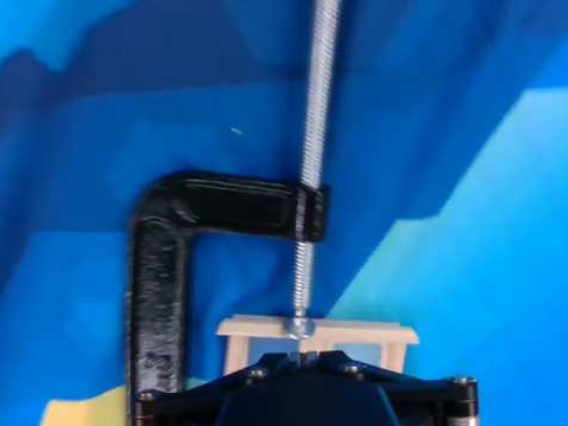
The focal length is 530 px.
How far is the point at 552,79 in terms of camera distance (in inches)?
14.25

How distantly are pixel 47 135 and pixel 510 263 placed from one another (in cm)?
33.9

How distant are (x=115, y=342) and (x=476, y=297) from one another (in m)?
0.275

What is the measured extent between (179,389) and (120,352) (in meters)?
0.052

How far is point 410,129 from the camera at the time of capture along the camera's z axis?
0.367 meters

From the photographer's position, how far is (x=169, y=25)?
1.114ft

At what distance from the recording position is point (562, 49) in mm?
356

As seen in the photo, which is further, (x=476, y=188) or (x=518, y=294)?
(x=518, y=294)

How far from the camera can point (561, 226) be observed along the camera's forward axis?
0.394 metres

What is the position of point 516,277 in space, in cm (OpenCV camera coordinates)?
(17.9, 5.0, 40.5)

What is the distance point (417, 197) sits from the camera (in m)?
0.381

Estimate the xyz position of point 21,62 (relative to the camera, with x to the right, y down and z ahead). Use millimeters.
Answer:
(-162, -93, 342)

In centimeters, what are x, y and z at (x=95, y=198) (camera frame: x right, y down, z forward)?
(-12.7, -1.0, 36.9)

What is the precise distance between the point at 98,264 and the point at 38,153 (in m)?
0.084

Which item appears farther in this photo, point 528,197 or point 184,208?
point 528,197

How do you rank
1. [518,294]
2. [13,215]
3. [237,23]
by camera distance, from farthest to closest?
[518,294]
[13,215]
[237,23]

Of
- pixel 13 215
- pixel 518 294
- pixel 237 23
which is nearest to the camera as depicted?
pixel 237 23

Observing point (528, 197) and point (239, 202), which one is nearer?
point (239, 202)

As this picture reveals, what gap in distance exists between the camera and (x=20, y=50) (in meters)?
0.340

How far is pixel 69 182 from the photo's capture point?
0.364m

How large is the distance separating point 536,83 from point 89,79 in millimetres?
296

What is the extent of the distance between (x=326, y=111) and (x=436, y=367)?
0.733ft

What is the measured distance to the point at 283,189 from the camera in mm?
356
